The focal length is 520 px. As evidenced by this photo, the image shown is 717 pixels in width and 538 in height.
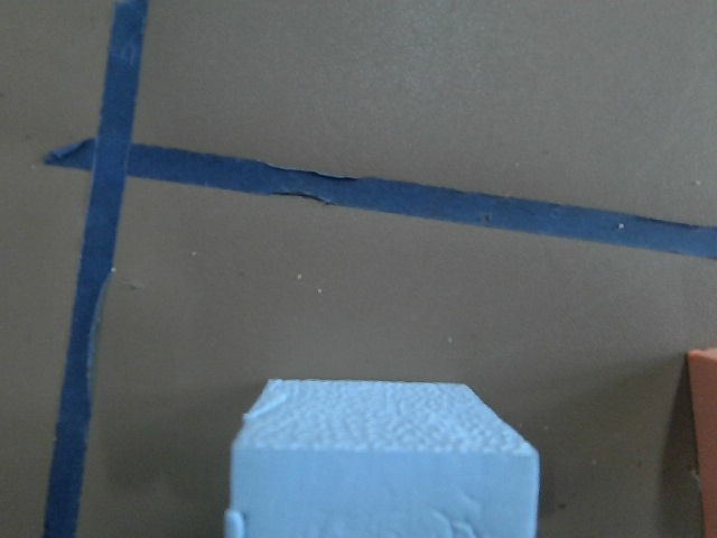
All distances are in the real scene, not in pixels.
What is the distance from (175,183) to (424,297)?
80mm

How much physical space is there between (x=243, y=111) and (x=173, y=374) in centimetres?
8.0

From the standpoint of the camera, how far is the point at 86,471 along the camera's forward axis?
0.15 metres

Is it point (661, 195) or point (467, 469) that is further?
point (661, 195)

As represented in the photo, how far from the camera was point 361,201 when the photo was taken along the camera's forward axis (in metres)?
0.15

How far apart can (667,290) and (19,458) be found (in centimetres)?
19.9

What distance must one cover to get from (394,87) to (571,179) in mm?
60

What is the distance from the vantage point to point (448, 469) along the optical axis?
98mm

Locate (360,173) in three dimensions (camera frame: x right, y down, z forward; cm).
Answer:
(0.0, -2.8, 15.3)

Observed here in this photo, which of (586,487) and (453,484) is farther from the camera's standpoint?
(586,487)

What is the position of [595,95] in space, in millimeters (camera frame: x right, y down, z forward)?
(71, -51, 155)

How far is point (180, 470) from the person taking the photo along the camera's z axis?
0.15 meters

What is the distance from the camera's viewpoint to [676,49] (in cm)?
15.6

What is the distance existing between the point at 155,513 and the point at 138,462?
16mm

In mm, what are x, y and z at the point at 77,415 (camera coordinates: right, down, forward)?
(-82, 43, 151)

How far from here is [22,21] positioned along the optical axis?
5.83 inches

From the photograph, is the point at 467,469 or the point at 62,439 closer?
the point at 467,469

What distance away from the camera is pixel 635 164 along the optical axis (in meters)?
0.16

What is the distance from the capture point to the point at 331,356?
15.4 cm

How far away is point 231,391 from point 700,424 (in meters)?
0.14

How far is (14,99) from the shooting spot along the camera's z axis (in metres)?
0.15
